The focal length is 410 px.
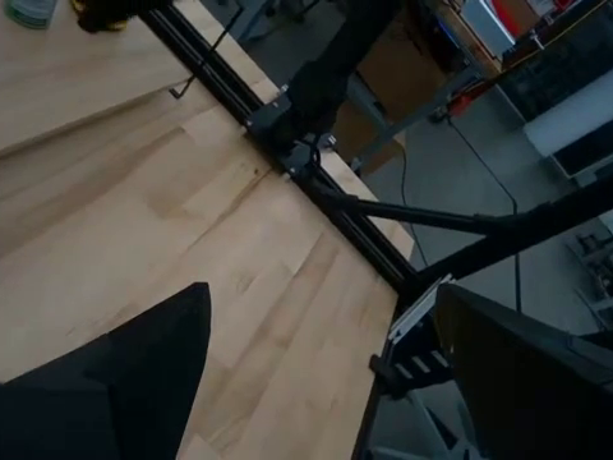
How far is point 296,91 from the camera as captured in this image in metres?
0.642

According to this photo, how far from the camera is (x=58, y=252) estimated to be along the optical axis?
0.407 metres

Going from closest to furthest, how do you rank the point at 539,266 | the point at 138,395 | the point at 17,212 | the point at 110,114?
the point at 138,395 < the point at 17,212 < the point at 110,114 < the point at 539,266

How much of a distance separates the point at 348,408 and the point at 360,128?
2.165m

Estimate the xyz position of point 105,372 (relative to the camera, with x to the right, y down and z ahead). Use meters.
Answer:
(-0.030, 0.021, 0.061)

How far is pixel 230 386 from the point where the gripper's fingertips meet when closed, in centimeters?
40.0

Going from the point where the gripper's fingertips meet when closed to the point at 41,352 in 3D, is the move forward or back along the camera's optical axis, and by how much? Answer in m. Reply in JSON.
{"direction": "forward", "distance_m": 0.246}

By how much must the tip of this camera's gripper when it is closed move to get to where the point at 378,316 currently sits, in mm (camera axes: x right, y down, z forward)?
(117, 128, 603)

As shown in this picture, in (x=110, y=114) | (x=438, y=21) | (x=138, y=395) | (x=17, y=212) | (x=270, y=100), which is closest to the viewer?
(x=138, y=395)

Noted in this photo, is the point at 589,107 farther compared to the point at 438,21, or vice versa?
the point at 589,107

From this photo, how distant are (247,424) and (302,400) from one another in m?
0.089

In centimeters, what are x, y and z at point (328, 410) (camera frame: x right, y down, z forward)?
(2.9, 23.8, 54.2)

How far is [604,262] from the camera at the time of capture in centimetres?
520.5

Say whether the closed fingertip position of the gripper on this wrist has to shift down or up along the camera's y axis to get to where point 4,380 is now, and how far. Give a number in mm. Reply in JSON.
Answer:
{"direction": "down", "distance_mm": 104}

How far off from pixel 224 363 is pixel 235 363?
1.6cm

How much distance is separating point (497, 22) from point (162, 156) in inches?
75.35

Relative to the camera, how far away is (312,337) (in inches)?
23.10

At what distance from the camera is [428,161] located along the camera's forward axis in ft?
12.204

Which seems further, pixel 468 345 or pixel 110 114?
pixel 110 114

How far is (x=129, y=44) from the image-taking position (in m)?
0.558

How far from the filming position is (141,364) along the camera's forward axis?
0.066 m

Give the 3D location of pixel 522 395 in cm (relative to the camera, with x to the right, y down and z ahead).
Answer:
(3.9, 3.0, 7.5)

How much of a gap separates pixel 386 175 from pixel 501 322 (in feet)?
9.960

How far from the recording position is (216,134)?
2.155 ft

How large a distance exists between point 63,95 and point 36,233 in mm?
160

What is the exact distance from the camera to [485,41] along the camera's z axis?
6.407ft

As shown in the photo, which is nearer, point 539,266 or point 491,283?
point 491,283
